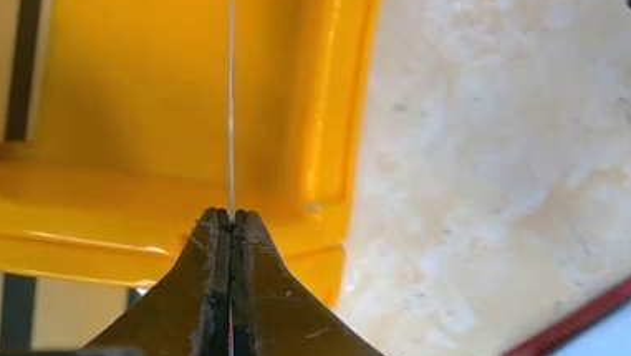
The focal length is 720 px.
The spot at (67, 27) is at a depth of 27 centimetres.
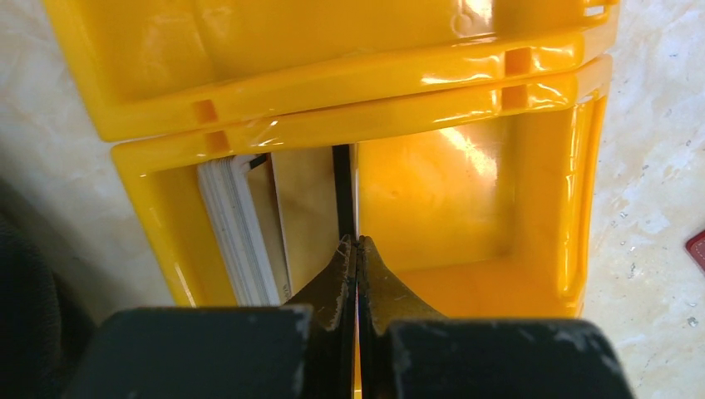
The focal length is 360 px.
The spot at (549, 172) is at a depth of 15 centimetres.
